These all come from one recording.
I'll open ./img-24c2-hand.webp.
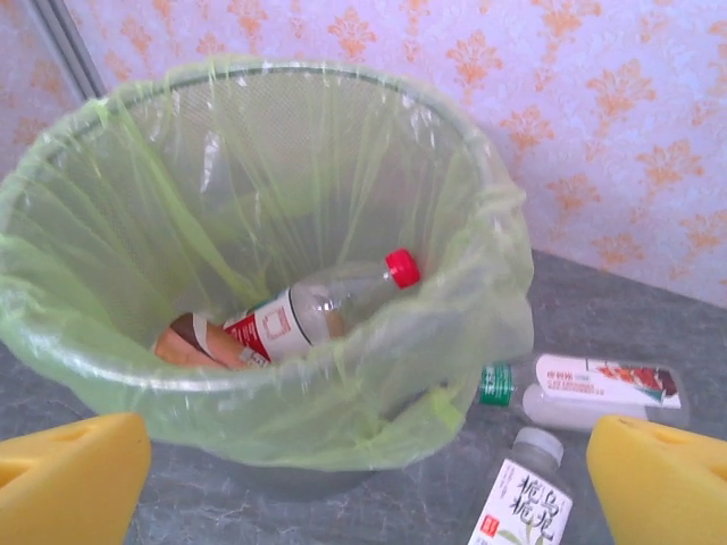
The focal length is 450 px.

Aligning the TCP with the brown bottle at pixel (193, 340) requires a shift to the left.
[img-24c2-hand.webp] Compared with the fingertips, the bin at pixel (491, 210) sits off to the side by 0.059 m right.
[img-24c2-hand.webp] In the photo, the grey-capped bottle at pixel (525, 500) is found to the right of the gripper.
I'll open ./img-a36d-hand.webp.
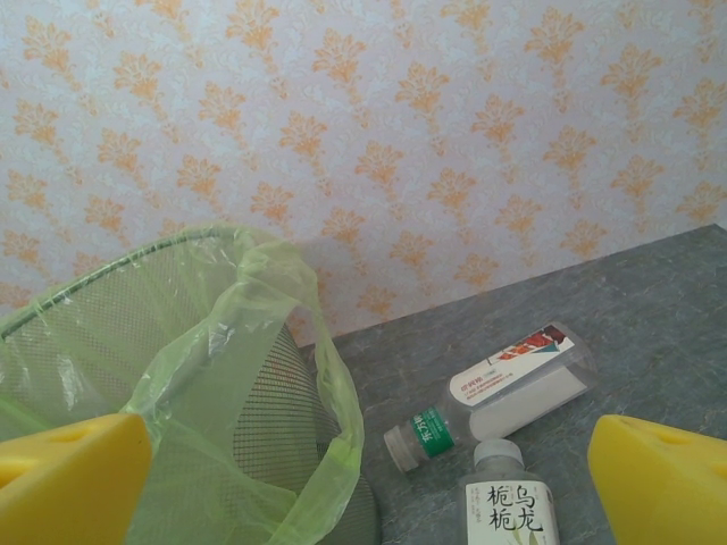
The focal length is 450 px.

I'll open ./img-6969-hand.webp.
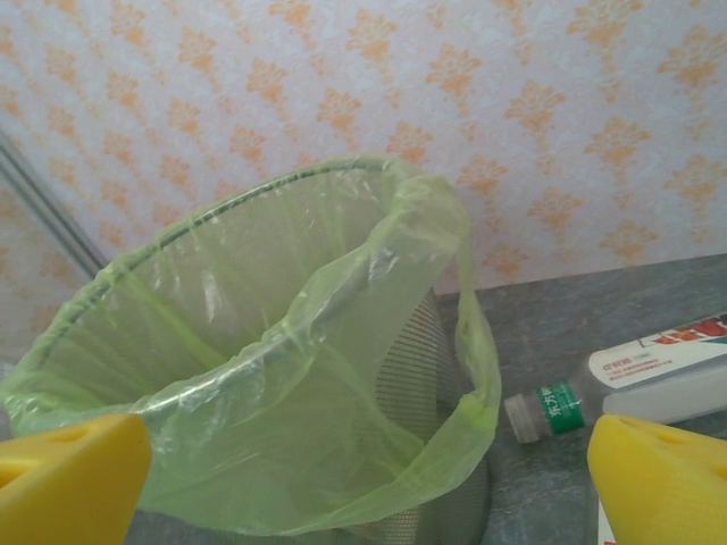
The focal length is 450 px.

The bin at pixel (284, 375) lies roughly 0.092 m from the fingertips.
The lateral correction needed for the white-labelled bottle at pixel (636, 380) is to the right.
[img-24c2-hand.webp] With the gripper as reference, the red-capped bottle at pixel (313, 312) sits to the left.
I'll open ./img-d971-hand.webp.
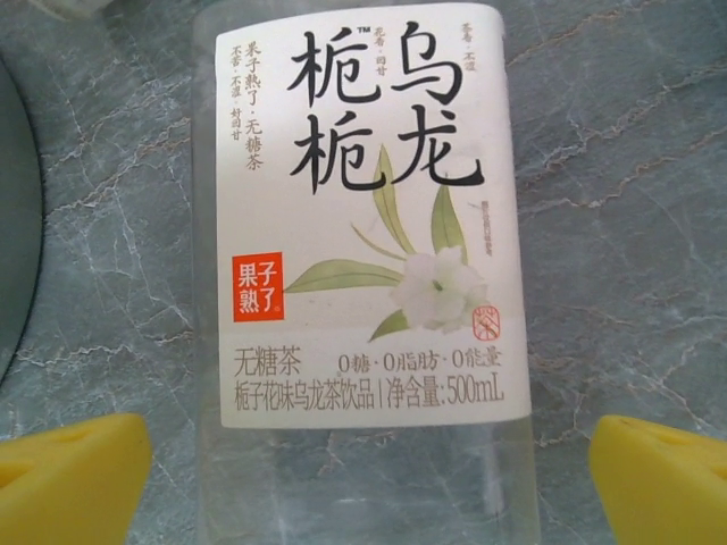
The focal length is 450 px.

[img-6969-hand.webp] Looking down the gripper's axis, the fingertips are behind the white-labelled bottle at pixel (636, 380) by 0.201 m.
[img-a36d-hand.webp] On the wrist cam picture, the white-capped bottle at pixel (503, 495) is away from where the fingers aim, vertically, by 0.225 m down.
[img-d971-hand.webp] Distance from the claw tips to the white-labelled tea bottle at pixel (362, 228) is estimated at 0.044 m.
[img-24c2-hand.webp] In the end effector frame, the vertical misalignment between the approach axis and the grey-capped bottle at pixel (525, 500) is 0.240 m down.
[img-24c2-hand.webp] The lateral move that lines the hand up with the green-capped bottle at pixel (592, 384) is 0.198 m right.
